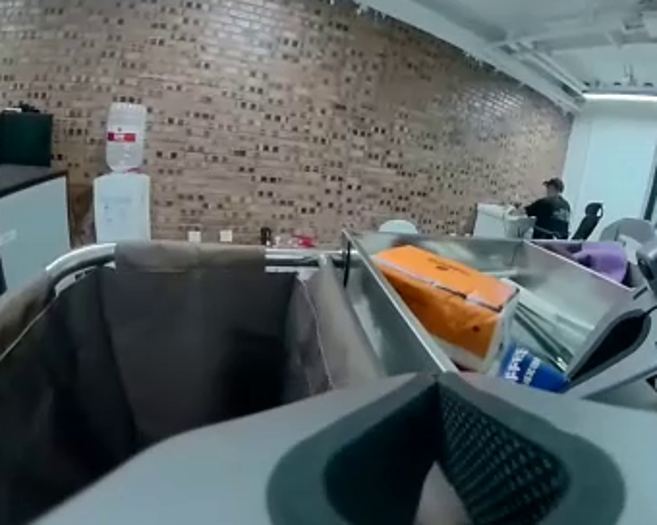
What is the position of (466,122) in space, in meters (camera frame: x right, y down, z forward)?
(1.672, -1.818, 3.147)

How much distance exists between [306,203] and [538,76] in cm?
368.3

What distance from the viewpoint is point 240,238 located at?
10.146ft

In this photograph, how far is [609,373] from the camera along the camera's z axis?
13.0 cm

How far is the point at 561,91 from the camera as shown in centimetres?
296.7

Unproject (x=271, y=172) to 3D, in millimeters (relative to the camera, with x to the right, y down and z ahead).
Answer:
(-587, -863, 2912)

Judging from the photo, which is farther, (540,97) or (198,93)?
(540,97)

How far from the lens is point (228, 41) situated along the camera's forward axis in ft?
7.619

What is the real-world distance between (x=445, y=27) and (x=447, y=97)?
2.772ft

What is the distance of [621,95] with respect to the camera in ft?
6.796

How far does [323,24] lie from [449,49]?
5.053ft

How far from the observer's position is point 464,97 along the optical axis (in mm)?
3006

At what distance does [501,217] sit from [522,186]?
1.114 metres

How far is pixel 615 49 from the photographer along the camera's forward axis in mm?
1595

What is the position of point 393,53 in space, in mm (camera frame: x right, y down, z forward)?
(542, -2257, 2634)

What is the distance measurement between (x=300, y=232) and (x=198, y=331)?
2879mm

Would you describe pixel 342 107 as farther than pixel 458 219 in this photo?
No

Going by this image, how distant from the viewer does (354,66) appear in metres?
2.637

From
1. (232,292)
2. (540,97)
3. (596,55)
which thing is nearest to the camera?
(232,292)

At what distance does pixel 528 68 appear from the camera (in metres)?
2.800

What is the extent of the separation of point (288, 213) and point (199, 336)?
2.807m

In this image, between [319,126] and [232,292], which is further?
[319,126]

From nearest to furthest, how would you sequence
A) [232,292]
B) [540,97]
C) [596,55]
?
[232,292], [596,55], [540,97]
